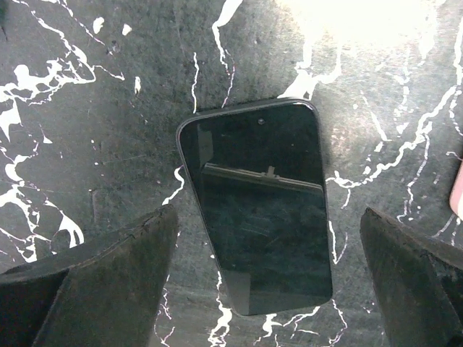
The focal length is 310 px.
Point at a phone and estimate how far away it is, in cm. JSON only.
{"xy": [249, 144], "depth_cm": 15.8}
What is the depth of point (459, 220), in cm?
20.0
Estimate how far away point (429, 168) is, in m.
0.181
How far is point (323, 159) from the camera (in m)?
0.172
